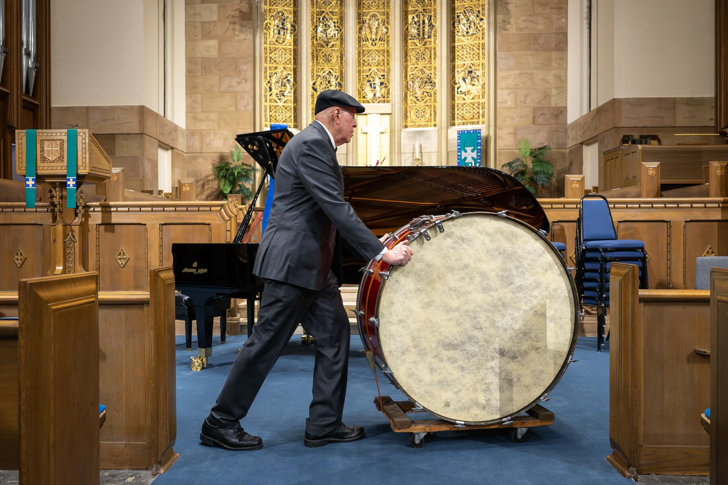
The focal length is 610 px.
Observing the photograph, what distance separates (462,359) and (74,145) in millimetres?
4556

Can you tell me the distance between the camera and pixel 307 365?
475 centimetres

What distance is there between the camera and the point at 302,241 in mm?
2672

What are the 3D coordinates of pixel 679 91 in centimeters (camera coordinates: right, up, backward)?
(526, 253, -1012)

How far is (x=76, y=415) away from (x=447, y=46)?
496 inches

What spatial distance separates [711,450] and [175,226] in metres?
5.36

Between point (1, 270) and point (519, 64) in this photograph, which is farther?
point (519, 64)

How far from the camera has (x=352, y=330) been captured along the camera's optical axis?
6.49 metres

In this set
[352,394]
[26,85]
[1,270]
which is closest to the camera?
[352,394]

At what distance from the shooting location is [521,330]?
2.71 meters

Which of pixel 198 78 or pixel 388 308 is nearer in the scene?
pixel 388 308

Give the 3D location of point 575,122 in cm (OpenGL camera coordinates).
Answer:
(413, 235, -1191)

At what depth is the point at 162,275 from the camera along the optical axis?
2475 millimetres

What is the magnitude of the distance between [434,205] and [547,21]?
9976mm

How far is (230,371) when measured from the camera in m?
2.69

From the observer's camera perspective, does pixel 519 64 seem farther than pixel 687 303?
Yes

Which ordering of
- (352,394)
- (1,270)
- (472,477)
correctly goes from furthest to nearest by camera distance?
(1,270) → (352,394) → (472,477)

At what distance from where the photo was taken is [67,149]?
18.6ft

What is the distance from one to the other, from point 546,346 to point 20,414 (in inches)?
80.9

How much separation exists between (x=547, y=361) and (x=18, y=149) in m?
5.21

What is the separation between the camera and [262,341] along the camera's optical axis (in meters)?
2.67

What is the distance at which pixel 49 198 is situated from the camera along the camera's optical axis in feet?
18.9

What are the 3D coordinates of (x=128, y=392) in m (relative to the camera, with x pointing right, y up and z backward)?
(-0.96, -0.61, -2.51)
